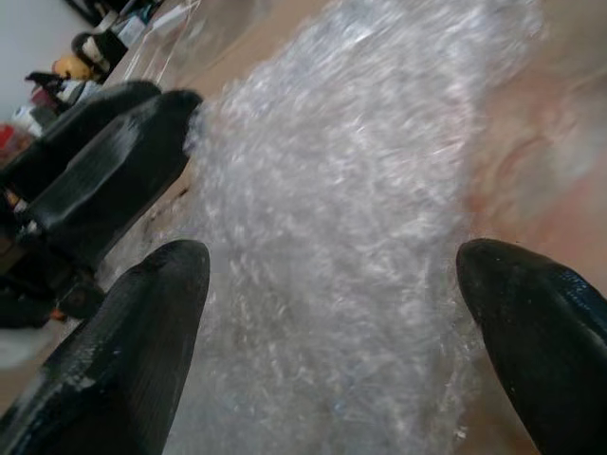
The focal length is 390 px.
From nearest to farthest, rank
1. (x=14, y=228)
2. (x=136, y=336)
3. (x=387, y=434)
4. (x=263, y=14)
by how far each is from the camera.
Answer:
(x=136, y=336)
(x=387, y=434)
(x=14, y=228)
(x=263, y=14)

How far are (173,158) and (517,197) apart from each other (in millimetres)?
107

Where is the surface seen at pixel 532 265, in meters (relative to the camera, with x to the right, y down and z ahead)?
(0.044, 0.008, 0.074)

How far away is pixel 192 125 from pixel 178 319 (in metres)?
0.072

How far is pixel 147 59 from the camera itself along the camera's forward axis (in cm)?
46.3

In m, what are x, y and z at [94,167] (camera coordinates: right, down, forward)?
(-0.060, -0.016, 0.111)

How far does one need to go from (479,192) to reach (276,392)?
8.3 centimetres

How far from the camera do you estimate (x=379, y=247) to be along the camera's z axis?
0.101 metres

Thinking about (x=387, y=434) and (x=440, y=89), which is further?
(x=440, y=89)

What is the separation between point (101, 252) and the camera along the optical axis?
116 millimetres

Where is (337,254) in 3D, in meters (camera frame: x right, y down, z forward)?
(0.009, 0.008, 0.103)

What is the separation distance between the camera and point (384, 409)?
3.51 inches

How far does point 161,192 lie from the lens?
0.402 feet

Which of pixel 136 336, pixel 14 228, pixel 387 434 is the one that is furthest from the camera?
pixel 14 228

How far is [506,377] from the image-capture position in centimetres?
7.7

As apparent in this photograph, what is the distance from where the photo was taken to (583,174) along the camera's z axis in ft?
0.364

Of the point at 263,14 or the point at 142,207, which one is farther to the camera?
the point at 263,14

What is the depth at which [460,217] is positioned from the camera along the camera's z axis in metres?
0.110

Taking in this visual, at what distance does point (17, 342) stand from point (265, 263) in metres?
0.080

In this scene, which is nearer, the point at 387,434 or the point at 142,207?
the point at 387,434

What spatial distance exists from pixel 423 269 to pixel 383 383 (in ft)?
0.097

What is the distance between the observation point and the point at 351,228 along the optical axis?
0.345ft
